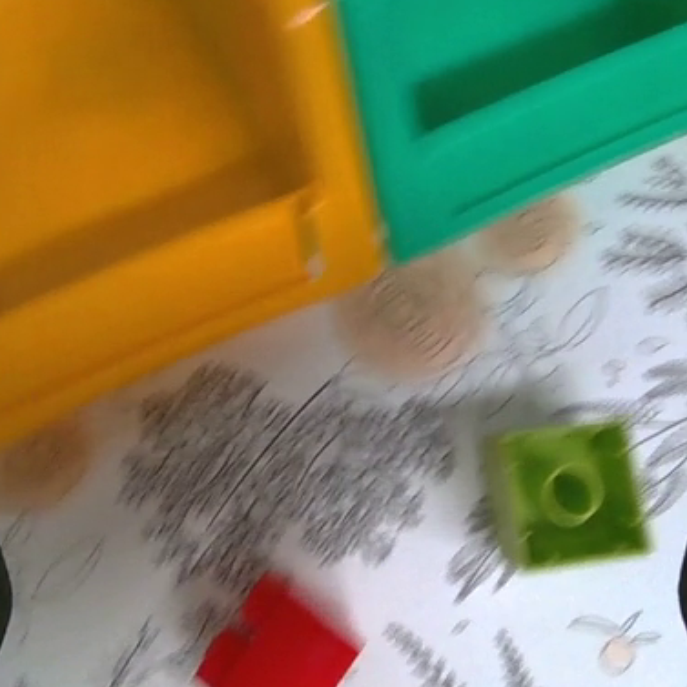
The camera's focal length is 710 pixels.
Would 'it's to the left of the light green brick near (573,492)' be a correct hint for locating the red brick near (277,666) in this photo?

Yes.

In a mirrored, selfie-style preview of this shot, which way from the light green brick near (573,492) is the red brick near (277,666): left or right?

Right.

